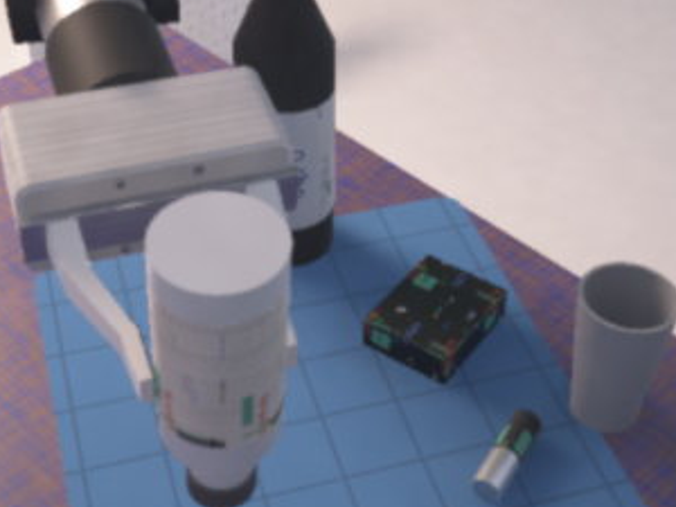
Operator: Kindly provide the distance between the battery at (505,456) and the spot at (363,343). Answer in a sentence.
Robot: A straight line from the battery at (505,456) to the spot at (363,343) would be 0.152 m long.
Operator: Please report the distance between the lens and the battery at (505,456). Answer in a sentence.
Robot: The depth at the battery at (505,456) is 0.793 m.
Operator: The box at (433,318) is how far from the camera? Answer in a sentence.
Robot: Relative to the camera, the box at (433,318) sits at a depth of 0.877 m.
